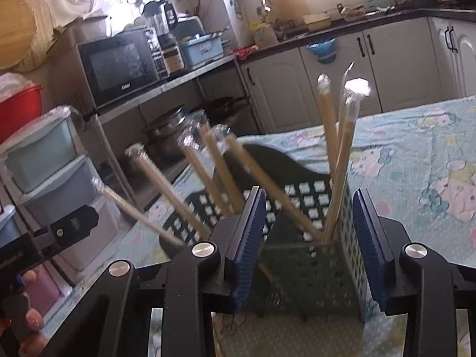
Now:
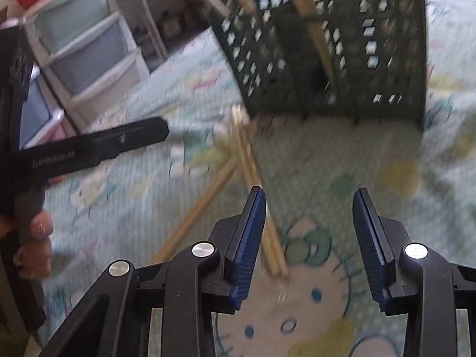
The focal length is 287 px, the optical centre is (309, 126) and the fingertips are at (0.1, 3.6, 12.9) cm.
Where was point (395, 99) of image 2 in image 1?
[334, 305]
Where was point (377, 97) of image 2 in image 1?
[319, 303]
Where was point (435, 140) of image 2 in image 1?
[374, 333]
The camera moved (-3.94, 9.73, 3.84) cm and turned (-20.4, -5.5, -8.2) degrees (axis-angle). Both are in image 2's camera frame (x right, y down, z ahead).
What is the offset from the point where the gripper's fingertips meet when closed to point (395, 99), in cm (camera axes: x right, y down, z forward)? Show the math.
Same point in image 1: (334, 305)
Lens distortion: too large to triangulate
Depth by eye ~ 21.8 cm
Right of the camera ~ 6.8 cm
Down from the camera ~ -2.1 cm
From the fingertips = (right, down, depth) - fingertips = (6.8, -2.1, 21.8) - (0.1, 3.6, 12.9) = (6.7, -5.7, 8.9) cm
Between the fingers? no
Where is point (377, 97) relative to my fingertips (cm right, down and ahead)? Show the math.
Same point in image 1: (319, 303)
Lens distortion: too large to triangulate
Depth by eye ~ 22.4 cm
Right of the camera = (x - centre x) * depth / focal length = (377 - 309) * 22.4 / 287 = 5.3 cm
Down from the camera = (y - centre y) * depth / focal length = (97 - 126) * 22.4 / 287 = -2.3 cm
From the fingertips = (right, down, depth) - fingertips = (5.3, -2.3, 22.4) - (0.1, 3.6, 12.9) = (5.2, -5.9, 9.5) cm
Between the fingers? no
